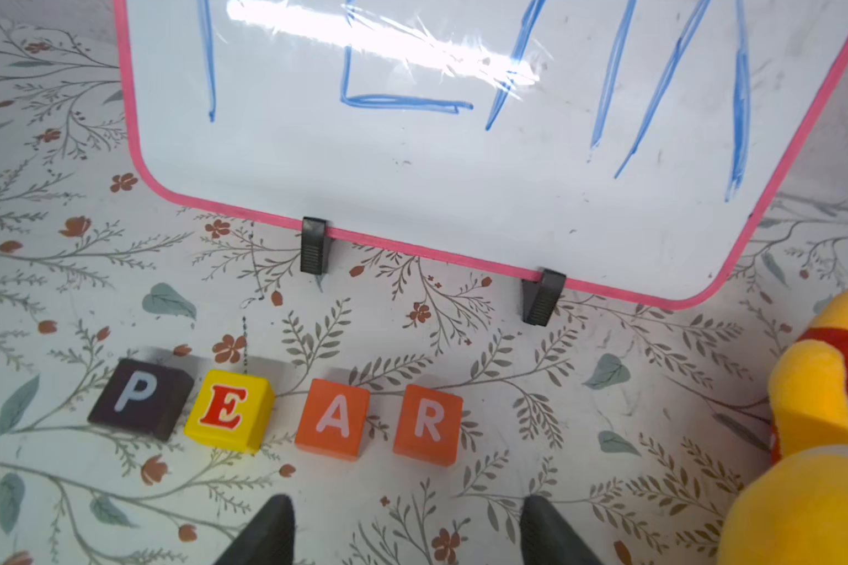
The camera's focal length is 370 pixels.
1. Using pixel coordinates with the origin at the top-left corner, does the cube seen at column 337, row 405 have a smaller x value than the block seen at column 138, row 405?
No
2. To crop the block seen at column 138, row 405 out of this picture while leaving the cube seen at column 337, row 405 in, which edge, right or left, should the crop come from?
Left
